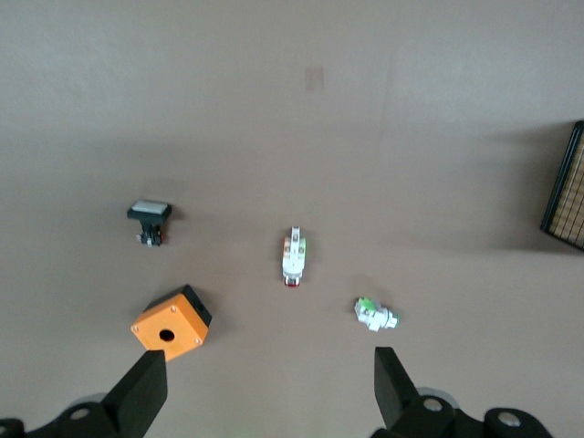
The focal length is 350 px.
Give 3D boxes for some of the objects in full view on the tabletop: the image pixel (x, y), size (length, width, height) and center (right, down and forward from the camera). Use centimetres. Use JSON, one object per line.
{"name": "white electrical connector", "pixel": [293, 261], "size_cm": [8.0, 2.9, 3.6], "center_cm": [0.3, 5.4, 50.4]}
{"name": "white green pneumatic fitting", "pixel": [370, 312], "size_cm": [6.9, 3.1, 3.8], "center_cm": [12.6, 14.4, 53.1]}

